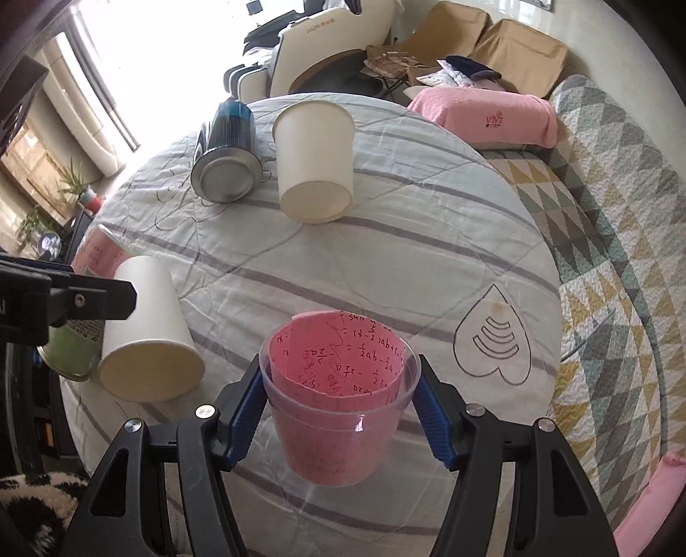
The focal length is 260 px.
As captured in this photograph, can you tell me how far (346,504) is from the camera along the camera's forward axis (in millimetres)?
121

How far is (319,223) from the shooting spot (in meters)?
0.20

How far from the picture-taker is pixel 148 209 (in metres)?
0.24

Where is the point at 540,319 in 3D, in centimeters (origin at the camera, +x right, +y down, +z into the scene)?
(15.3, 2.0, 15.7)

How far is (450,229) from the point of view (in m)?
0.19

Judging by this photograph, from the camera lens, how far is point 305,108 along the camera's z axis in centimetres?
17.4

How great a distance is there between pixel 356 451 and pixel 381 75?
1.72m

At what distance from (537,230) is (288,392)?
9.87 inches

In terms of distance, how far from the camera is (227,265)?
0.644 feet

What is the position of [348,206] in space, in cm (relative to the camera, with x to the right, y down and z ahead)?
(0.7, -6.4, 19.0)

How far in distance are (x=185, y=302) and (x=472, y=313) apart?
214 millimetres

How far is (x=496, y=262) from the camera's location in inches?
6.97

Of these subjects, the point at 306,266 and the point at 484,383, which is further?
the point at 306,266

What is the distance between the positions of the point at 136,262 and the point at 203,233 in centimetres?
7.4

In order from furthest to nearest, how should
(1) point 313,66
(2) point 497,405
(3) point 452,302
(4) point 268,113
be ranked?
(1) point 313,66 > (4) point 268,113 > (3) point 452,302 > (2) point 497,405

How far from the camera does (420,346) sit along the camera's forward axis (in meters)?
0.16
